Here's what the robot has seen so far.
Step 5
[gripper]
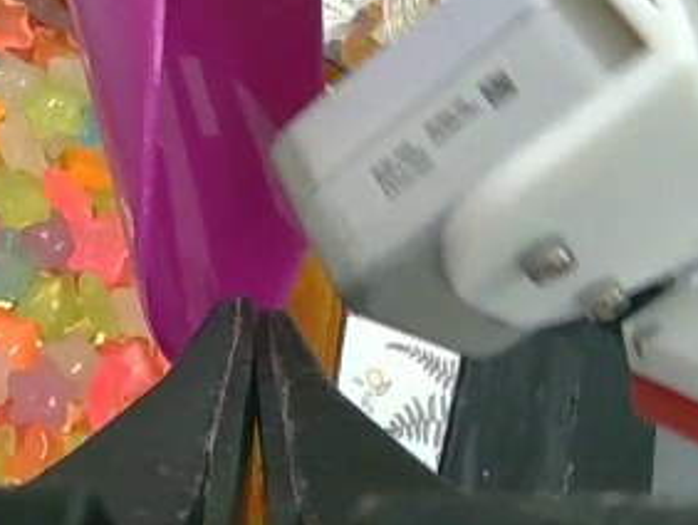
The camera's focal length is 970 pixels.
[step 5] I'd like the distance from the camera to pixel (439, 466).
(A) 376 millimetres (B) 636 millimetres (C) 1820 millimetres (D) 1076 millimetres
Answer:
(A) 376 millimetres
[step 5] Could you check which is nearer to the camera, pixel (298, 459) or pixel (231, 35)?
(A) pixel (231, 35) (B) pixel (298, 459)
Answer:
(B) pixel (298, 459)
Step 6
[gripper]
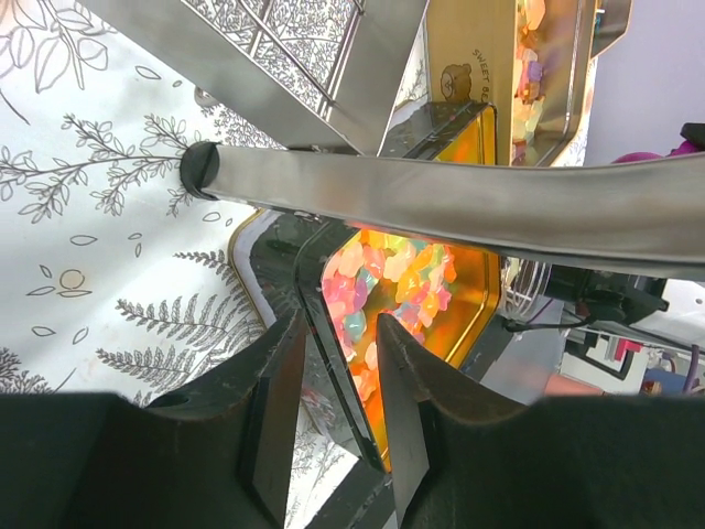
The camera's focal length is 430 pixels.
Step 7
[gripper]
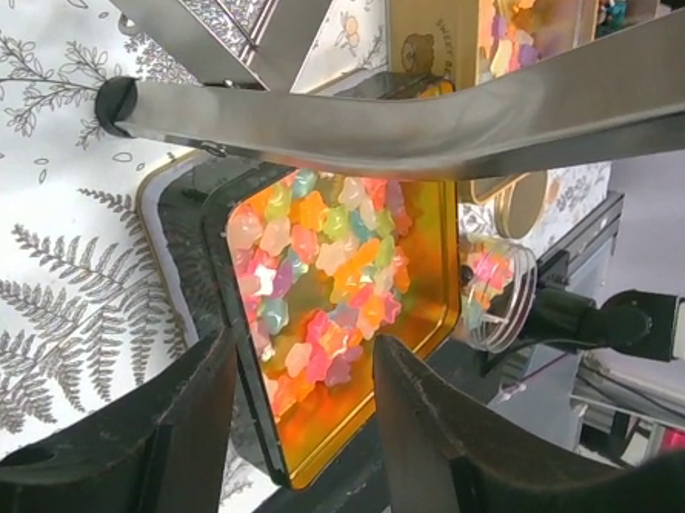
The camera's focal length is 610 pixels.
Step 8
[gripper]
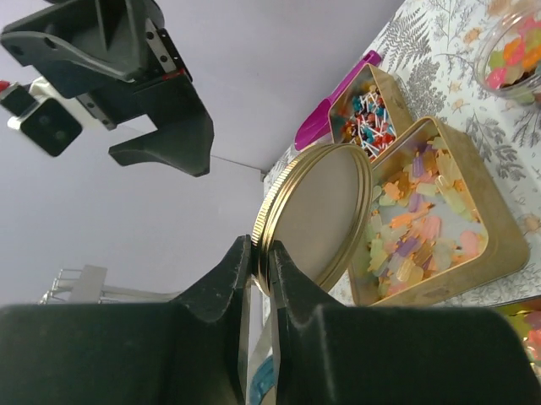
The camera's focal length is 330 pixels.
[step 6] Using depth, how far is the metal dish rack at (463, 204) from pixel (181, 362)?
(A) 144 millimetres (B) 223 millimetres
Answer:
(A) 144 millimetres
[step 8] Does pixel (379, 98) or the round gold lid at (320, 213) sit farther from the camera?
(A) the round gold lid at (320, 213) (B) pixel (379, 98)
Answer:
(B) pixel (379, 98)
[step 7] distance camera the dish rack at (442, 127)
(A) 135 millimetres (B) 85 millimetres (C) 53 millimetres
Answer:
(A) 135 millimetres
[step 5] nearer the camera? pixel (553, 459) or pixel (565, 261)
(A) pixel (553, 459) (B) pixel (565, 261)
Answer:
(B) pixel (565, 261)
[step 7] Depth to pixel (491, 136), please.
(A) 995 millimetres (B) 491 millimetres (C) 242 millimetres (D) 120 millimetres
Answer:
(D) 120 millimetres
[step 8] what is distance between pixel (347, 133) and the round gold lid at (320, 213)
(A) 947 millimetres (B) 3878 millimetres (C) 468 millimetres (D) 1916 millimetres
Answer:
(C) 468 millimetres
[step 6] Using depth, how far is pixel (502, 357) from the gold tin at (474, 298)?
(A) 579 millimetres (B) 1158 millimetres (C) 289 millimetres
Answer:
(C) 289 millimetres
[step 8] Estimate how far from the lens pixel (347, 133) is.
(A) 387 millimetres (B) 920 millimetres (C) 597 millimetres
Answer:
(C) 597 millimetres
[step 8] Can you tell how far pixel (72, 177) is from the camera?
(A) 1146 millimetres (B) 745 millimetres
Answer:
(B) 745 millimetres
